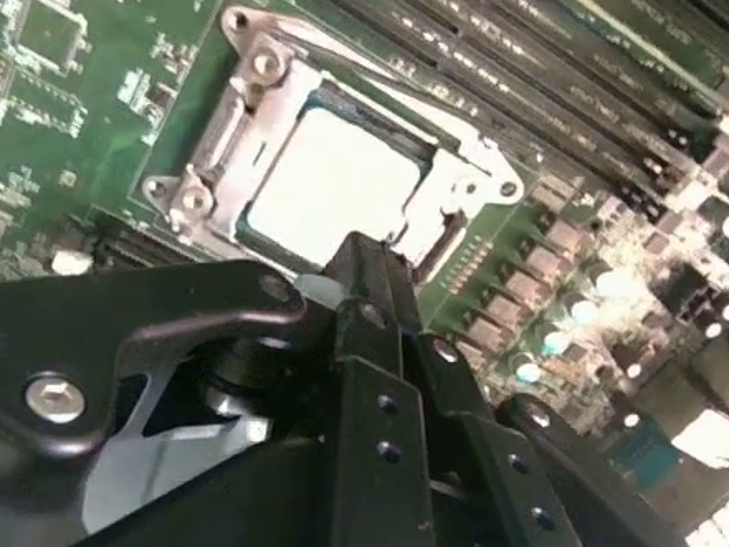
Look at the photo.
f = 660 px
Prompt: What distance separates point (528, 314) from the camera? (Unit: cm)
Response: 23.3

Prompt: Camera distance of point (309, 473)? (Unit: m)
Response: 0.082

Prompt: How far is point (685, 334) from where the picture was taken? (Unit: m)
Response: 0.240

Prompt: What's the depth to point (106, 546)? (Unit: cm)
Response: 5.9

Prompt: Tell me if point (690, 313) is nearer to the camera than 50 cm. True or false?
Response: True.

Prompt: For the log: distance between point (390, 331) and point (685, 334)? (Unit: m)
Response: 0.164

